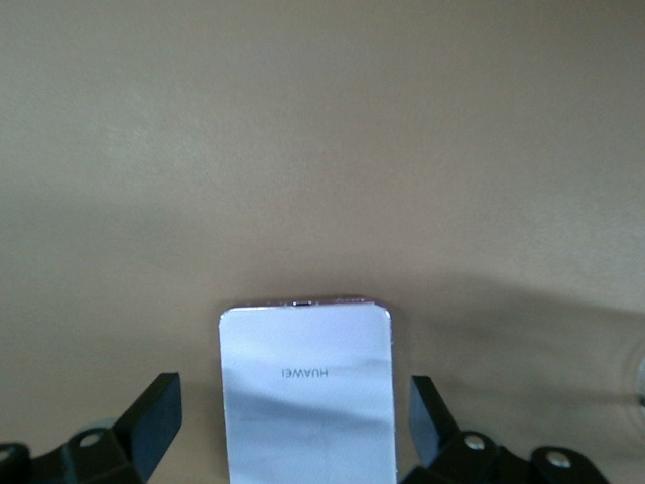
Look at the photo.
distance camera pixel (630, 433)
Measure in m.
About 0.182m.
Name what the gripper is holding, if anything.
nothing
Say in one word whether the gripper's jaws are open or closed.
open
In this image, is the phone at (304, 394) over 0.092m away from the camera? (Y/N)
Y.
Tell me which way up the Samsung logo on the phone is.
It says HUAWEI, upside down
